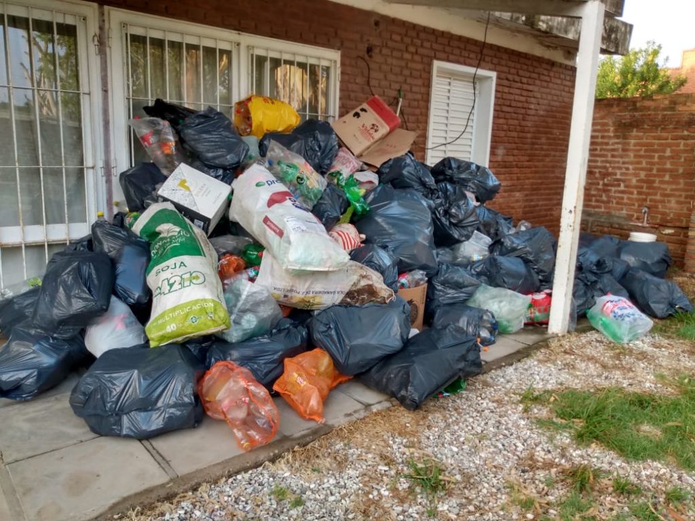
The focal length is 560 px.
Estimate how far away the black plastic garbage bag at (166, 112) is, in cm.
411.3
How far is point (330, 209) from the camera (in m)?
4.15
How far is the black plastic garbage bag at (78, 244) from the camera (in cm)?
374.4
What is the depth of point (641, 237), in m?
6.76
